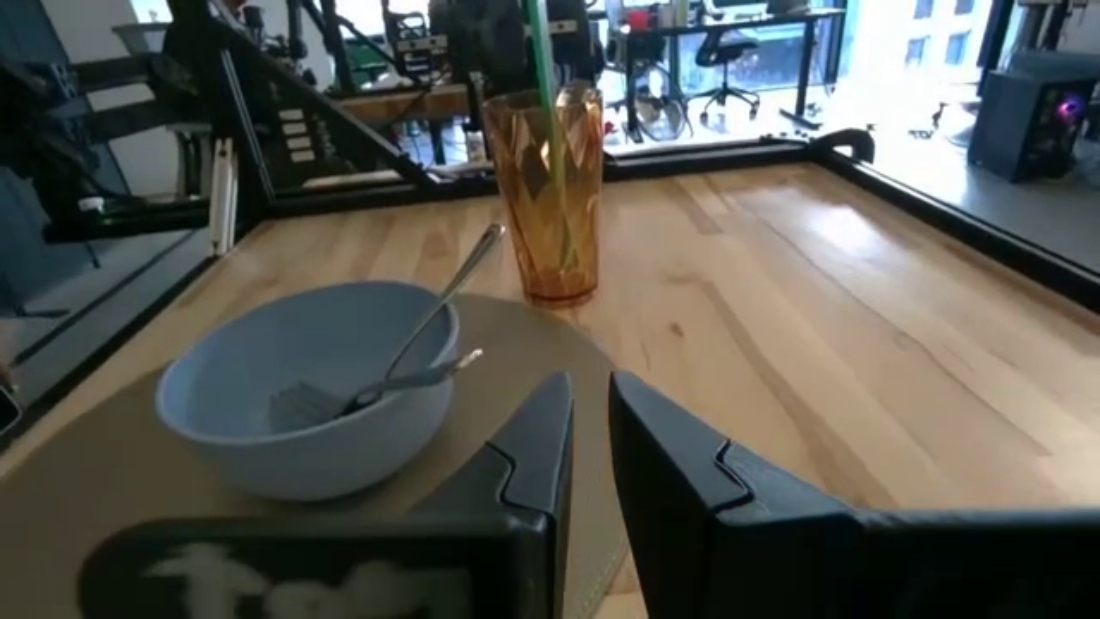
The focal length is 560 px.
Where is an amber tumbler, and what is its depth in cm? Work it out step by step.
Location: (547, 171)
Edges: (542, 107), (574, 303)
Span in the image = √((574 − 542)² + (303 − 107)²) = 199 px
True span ≈ 15.2 cm
Distance from the camera = focal length × true span / span in the image = 560 × 15.2 / 199 = 42.8 cm
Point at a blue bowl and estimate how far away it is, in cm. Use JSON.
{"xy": [322, 336], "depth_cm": 35.4}
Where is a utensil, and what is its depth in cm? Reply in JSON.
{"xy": [306, 406], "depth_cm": 33.9}
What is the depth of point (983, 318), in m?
0.380
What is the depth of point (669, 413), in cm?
8.5
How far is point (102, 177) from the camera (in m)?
0.733
